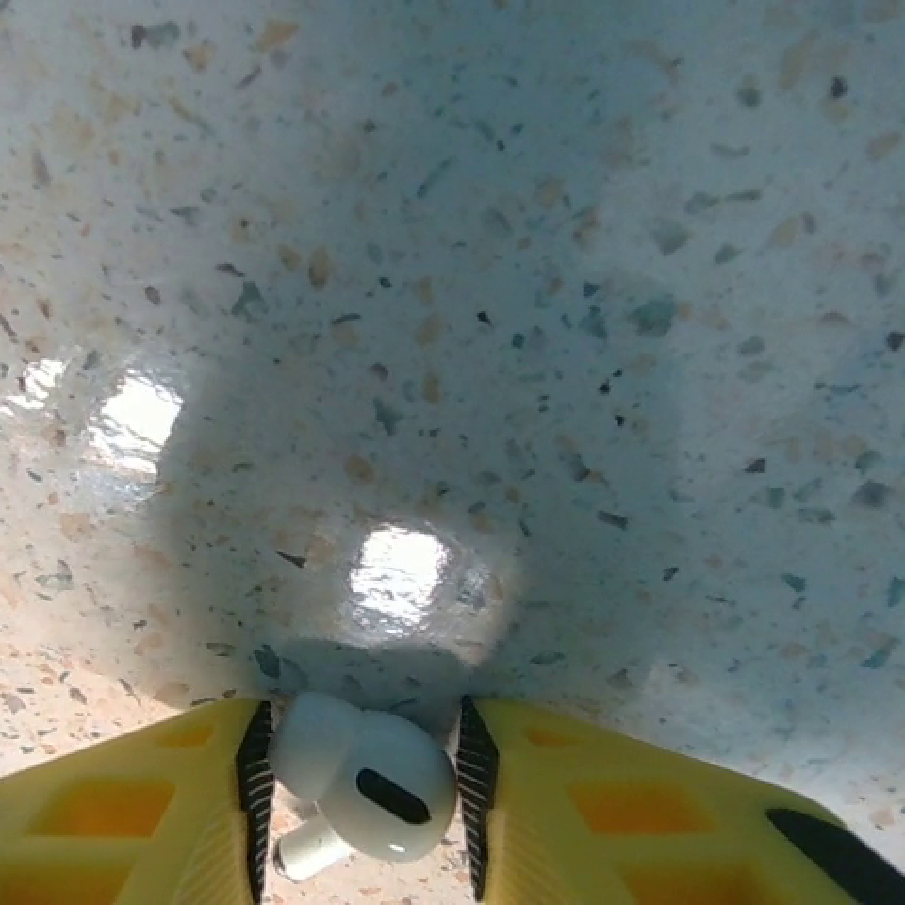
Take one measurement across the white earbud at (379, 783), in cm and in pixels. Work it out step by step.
Real size ≈ 2.0 cm
Opposite edges: (286, 787), (454, 780)
Size in pixels = √((454 - 286)² + (787 - 780)²) = 168 px
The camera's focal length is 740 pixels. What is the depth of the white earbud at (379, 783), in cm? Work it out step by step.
Depth = focal length × real size / size in pixels = 740 × 2.0 / 168 = 8.8 cm
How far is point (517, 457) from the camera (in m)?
0.073
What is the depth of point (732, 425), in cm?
6.9
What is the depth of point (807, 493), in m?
0.072
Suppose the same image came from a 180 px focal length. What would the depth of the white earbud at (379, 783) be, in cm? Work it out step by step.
Depth = focal length × real size / size in pixels = 180 × 2.0 / 168 = 2.1 cm
